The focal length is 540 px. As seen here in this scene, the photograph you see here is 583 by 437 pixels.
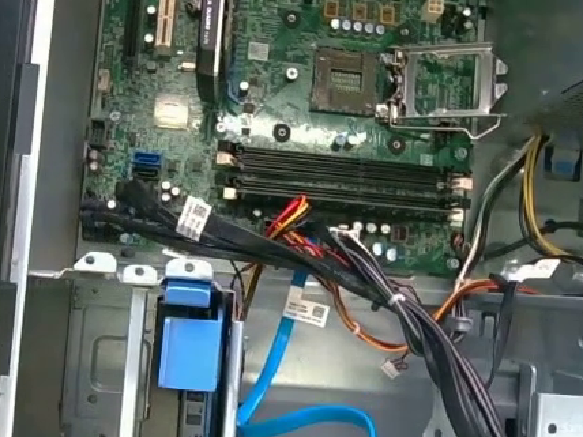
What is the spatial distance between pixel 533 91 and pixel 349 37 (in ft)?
0.388

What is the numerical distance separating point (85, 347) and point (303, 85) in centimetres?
22.0

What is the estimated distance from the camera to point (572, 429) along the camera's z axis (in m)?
0.206

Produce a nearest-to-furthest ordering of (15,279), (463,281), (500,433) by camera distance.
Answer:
(15,279)
(500,433)
(463,281)

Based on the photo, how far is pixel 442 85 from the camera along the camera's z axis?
0.370m

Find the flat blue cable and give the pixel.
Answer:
(293, 419)

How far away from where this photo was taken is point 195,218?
0.266 metres

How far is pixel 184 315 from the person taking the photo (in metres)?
0.197

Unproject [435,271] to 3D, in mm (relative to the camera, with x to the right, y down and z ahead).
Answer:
(93, 35, 359)

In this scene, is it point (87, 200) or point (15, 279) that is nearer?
point (15, 279)

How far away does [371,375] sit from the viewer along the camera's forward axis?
359 mm

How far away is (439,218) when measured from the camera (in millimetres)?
351

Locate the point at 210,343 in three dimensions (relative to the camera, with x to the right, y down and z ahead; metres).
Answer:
(-0.030, 0.046, 0.195)

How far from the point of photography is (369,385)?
35.8 centimetres

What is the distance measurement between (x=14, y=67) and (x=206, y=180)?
0.170m

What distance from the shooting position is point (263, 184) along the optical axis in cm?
33.7

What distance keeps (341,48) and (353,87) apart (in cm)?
2.7

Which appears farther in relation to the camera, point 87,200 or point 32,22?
point 87,200
